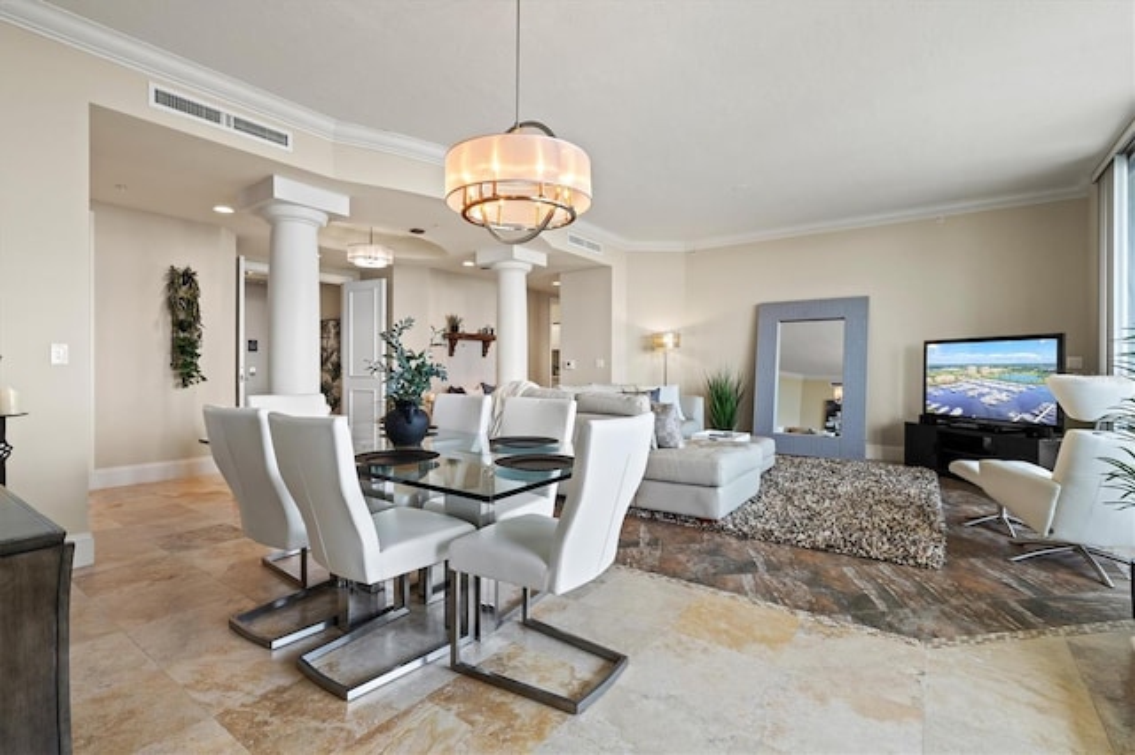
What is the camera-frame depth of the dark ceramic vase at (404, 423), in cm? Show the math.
Edge pixels: (406, 400), (406, 447)
Real span across the view ≈ 24.0 cm
Span in the image = 447 - 400 = 47 px
Focal length ≈ 550 px
Depth = focal length · real span / span in the image = 550 · 24.0 / 47 = 280.9 cm
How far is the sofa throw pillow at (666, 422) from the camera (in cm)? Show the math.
Edge pixels: (666, 402), (671, 448)
Real span across the view ≈ 35.8 cm
Span in the image = √((671 - 666)² + (448 - 402)²) = 46 px
Depth = focal length · real span / span in the image = 550 · 35.8 / 46 = 428.0 cm
